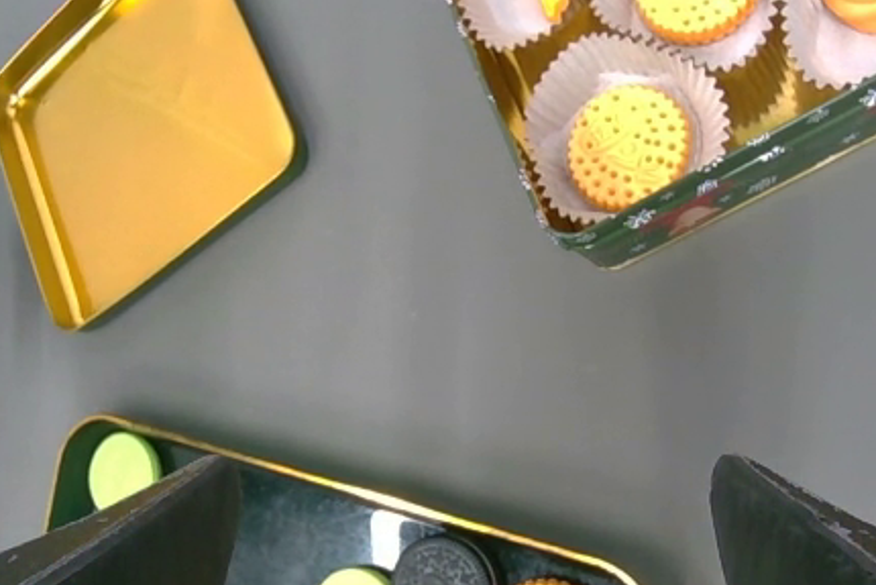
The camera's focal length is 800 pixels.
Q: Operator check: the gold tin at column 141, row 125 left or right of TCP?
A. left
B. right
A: A.
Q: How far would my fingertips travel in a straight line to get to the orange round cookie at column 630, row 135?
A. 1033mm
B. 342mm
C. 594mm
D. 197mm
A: D.
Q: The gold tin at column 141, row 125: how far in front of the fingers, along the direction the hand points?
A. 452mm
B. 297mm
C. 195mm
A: B.
